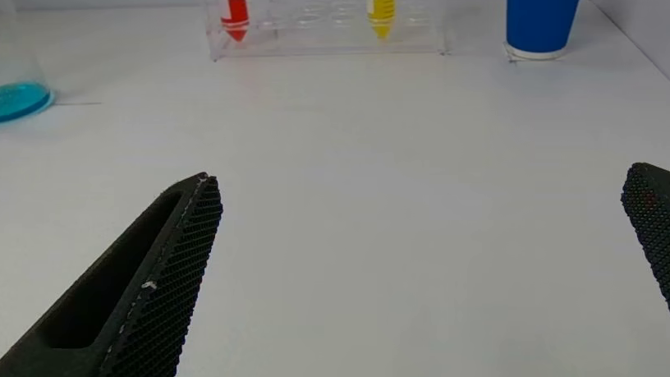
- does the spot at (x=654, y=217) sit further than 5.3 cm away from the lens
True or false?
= True
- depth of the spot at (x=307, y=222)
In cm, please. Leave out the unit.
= 34.1
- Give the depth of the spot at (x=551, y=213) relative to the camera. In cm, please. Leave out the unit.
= 32.8
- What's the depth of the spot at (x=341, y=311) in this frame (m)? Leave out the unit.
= 0.279
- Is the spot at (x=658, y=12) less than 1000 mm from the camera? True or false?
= True
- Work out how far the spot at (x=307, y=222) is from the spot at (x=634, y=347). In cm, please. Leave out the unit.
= 19.6
